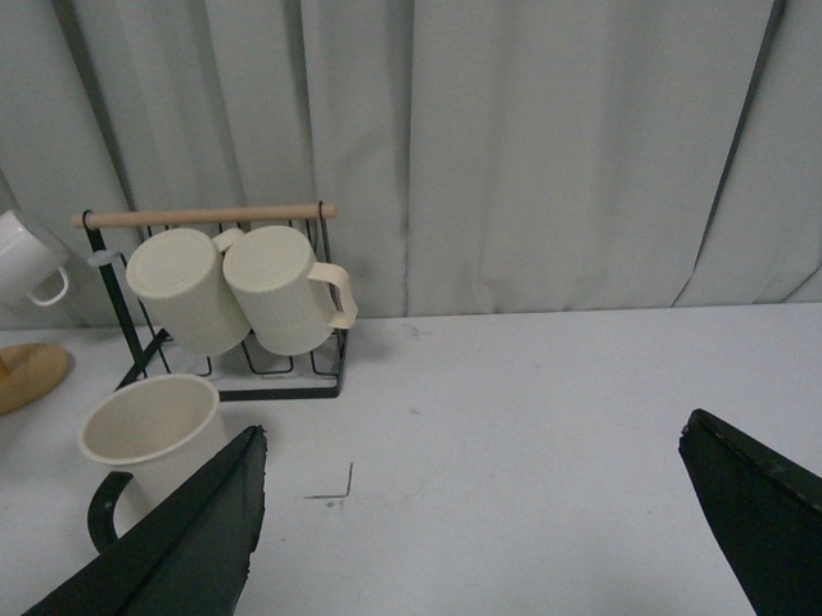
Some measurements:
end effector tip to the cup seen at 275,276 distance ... 13in.
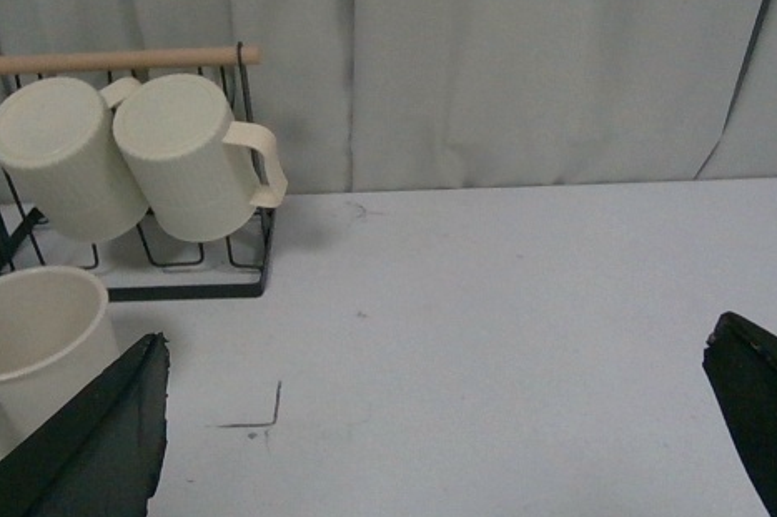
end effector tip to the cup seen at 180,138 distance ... 13in.
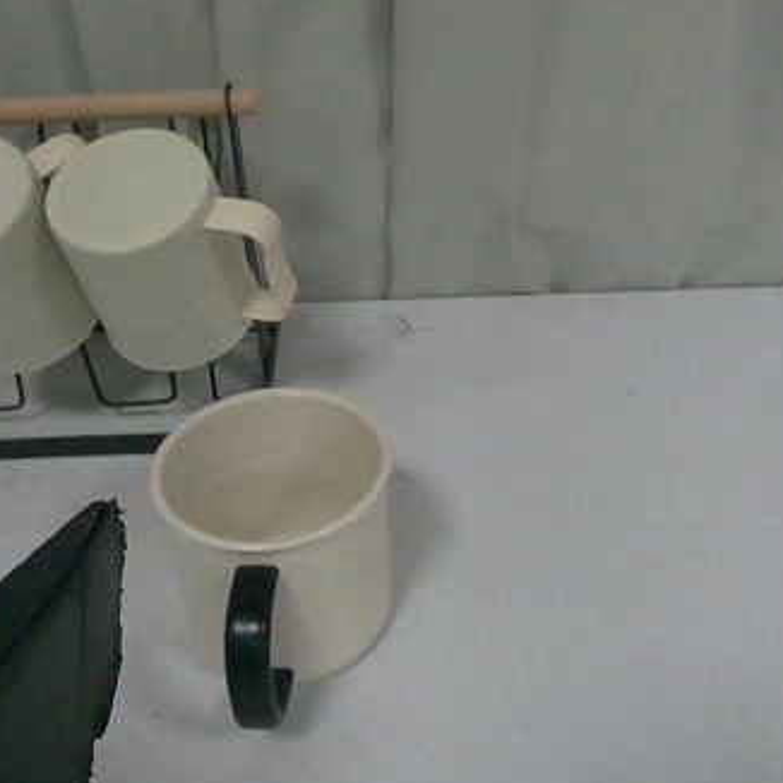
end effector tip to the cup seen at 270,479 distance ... 14in.
